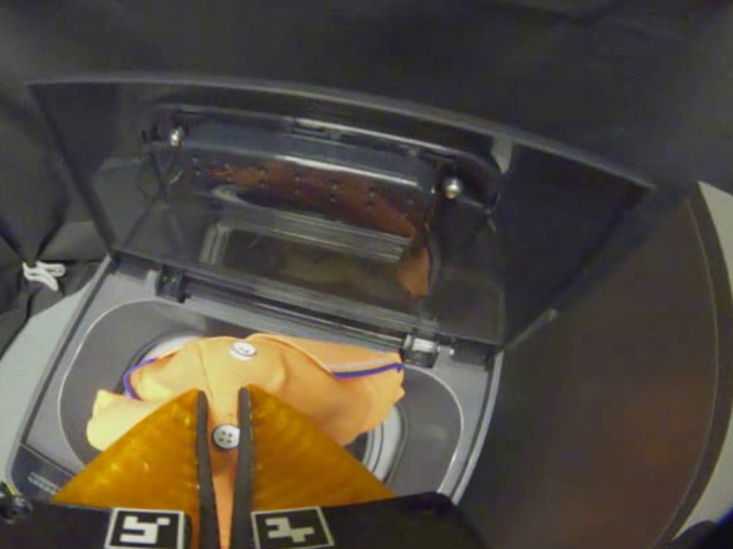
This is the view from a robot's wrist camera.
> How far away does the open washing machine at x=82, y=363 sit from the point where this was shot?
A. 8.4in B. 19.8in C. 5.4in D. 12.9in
D
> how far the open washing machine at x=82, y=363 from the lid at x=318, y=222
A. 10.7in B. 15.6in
A
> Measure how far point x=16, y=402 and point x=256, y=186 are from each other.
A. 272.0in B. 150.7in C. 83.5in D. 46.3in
D
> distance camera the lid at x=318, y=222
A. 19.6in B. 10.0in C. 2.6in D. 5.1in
B
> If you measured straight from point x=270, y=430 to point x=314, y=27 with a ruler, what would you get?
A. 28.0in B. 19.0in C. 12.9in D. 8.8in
B
